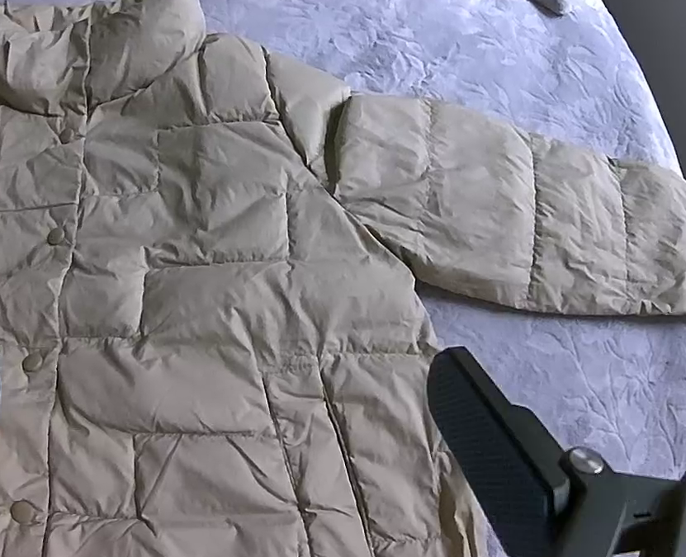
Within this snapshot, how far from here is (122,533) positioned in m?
0.249

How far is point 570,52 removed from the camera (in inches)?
19.30

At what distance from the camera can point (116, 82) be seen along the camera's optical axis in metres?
0.372

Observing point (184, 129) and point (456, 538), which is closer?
point (456, 538)

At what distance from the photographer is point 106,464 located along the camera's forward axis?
0.266m

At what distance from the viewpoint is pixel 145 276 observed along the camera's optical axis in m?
0.328

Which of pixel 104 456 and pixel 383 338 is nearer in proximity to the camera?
pixel 104 456

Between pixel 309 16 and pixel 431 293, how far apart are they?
305 mm

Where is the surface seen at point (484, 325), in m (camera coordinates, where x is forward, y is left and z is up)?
(0.374, -0.109, -0.037)

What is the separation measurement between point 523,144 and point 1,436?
46.2 cm

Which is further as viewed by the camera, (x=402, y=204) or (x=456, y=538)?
(x=402, y=204)

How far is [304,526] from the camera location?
277 mm

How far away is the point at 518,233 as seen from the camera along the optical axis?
15.08 inches

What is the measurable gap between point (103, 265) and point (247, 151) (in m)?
0.138

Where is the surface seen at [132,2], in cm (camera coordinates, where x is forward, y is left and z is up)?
(40.1, 19.3, 26.5)

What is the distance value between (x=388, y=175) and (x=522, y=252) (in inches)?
4.79

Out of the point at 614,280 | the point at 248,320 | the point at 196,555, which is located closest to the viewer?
the point at 196,555

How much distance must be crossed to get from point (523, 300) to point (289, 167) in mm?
207

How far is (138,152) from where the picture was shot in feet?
1.230

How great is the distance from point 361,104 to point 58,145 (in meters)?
0.257

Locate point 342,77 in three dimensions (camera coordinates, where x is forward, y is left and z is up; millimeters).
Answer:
(447, -5, 185)

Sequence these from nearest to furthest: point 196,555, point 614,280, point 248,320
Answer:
point 196,555, point 248,320, point 614,280

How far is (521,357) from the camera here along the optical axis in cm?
36.9
